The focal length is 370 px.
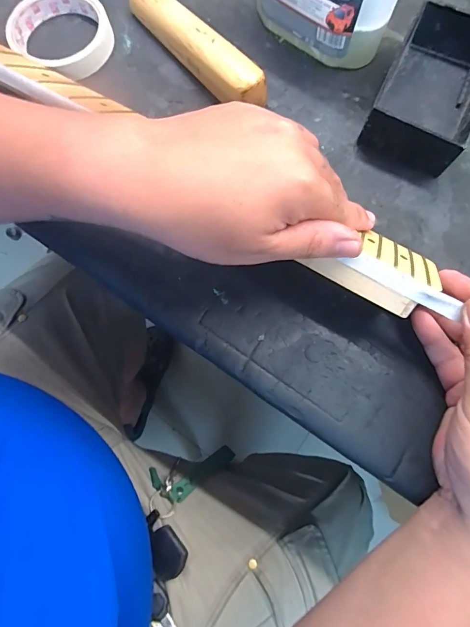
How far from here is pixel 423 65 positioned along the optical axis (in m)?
0.317

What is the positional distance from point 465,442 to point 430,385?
0.074 m

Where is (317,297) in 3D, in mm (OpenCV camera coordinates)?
(63, -13, 286)

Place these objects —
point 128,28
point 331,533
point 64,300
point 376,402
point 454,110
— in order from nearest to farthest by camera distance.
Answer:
point 376,402 → point 454,110 → point 128,28 → point 331,533 → point 64,300

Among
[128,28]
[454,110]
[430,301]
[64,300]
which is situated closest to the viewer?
[430,301]

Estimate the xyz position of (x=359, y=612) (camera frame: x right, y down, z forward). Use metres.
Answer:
(0.075, 0.178, 0.236)

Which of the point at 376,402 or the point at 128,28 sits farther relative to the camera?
the point at 128,28

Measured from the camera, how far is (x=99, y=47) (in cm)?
32.3

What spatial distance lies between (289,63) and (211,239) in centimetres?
24.1

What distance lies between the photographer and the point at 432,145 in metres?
0.270

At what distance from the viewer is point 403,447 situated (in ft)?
0.858

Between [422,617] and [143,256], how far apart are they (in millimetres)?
284

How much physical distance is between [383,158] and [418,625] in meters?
0.309

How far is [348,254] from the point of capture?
0.224 metres

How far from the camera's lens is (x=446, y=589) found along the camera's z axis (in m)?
0.204

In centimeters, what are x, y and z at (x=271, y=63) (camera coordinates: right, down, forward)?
(3.3, -23.2, 32.9)

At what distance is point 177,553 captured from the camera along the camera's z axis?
0.413 m

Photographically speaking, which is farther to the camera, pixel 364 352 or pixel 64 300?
pixel 64 300

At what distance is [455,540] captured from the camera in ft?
0.683

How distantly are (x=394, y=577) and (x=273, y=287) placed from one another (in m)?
0.196

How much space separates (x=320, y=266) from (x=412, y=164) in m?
0.137

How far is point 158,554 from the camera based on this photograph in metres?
0.418
